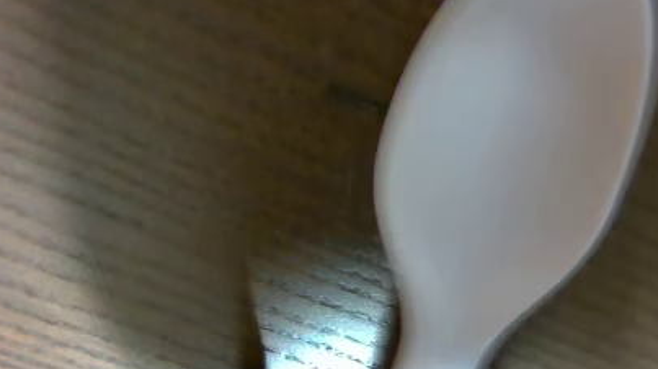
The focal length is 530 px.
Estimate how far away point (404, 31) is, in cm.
7.4
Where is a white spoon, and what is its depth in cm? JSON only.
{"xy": [520, 115], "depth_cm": 7.6}
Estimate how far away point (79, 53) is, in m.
0.075
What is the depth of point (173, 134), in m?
0.079
